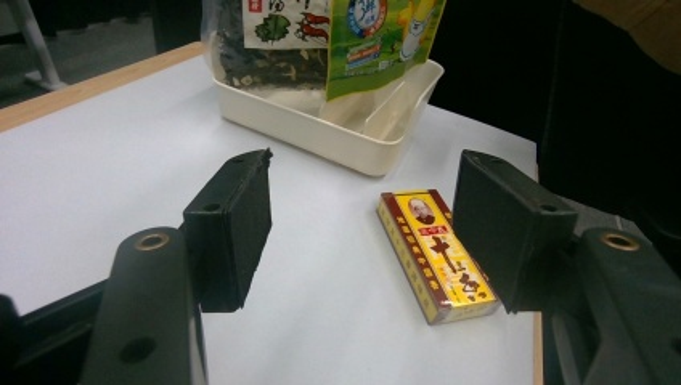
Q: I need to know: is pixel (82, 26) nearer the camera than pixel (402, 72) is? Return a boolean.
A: False
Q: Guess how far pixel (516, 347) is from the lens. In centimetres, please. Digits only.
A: 25.1
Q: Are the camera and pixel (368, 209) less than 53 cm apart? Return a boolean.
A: True
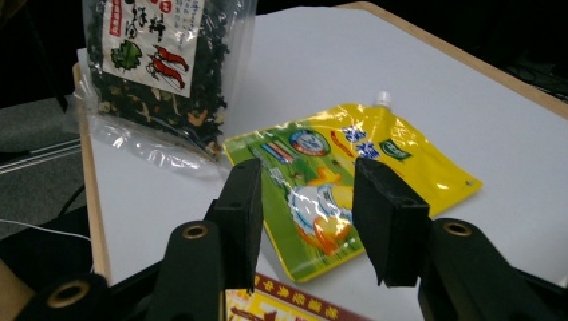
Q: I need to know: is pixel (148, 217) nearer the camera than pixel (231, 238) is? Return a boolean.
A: False
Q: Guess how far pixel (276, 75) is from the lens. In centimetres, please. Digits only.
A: 39.9
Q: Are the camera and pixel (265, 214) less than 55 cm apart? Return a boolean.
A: True
